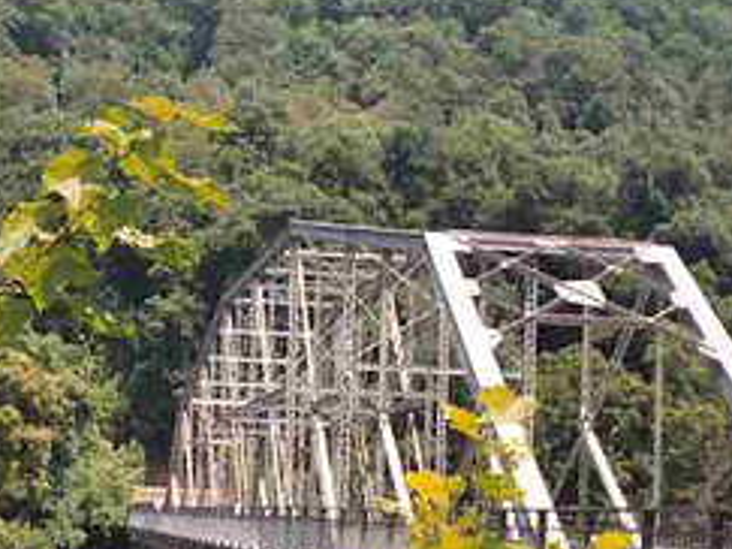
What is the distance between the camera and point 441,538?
4756mm

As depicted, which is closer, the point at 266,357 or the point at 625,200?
the point at 266,357

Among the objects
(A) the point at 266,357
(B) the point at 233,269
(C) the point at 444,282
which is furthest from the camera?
(B) the point at 233,269

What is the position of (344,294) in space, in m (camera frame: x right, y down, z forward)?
(-0.45, 0.42, 38.76)

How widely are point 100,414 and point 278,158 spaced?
3331cm

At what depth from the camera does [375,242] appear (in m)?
34.7

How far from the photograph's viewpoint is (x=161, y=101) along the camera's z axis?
3.93m

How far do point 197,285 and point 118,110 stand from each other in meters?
69.4

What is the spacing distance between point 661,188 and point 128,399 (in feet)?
77.9

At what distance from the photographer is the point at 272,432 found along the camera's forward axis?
43.7m

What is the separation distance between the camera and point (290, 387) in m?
41.8

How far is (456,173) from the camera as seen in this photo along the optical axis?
257 feet

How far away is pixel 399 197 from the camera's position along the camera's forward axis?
7813 cm

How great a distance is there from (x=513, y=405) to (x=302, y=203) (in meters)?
66.9

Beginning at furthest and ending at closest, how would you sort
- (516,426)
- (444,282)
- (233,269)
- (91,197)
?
(233,269), (444,282), (516,426), (91,197)

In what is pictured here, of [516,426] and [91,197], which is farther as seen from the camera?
[516,426]

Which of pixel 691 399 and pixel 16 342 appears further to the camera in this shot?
pixel 691 399

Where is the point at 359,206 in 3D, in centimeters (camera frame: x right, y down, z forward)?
(-28, -279, 7639)

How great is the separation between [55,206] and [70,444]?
4147 centimetres

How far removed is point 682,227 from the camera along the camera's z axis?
234 feet

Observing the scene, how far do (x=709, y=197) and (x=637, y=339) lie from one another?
1543cm

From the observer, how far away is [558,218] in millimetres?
76327

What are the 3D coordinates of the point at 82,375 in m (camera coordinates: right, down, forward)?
(-7.61, 2.70, 48.69)
